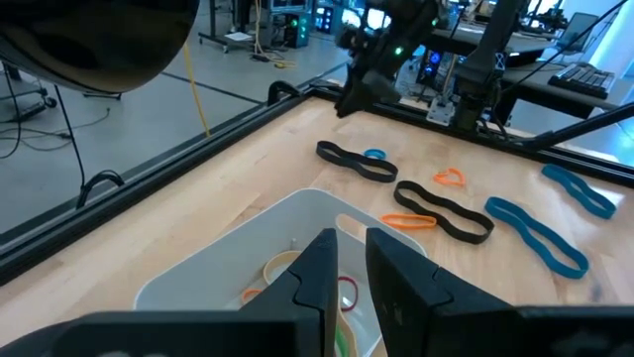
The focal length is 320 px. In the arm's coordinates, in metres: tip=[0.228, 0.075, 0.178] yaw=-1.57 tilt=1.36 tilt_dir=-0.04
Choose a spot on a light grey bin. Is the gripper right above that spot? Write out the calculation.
Light grey bin: pixel (203, 284)
Spot straight below the gripper: below the picture
Error right in the picture ≈ -0.080 m
Error up in the picture ≈ 0.088 m
Picture right, in the arm's axes = (cos(yaw), sin(yaw)) = (cos(-1.57), sin(-1.57)) = (0.001, -1.000)
Picture up, in the arm's axes = (-sin(yaw), cos(yaw)) = (1.000, 0.001)
Move = error right × picture right + error up × picture up = -0.080 × (0.001, -1.000) + 0.088 × (1.000, 0.001) = (0.088, 0.080) m
New position = tip + move = (0.228, 0.075) + (0.088, 0.080) = (0.316, 0.155) m
Distance to move = √(0.088² + 0.080²) = 0.119 m
Lined up (within 0.02 m)? 0.119 ≥ 0.02, so no
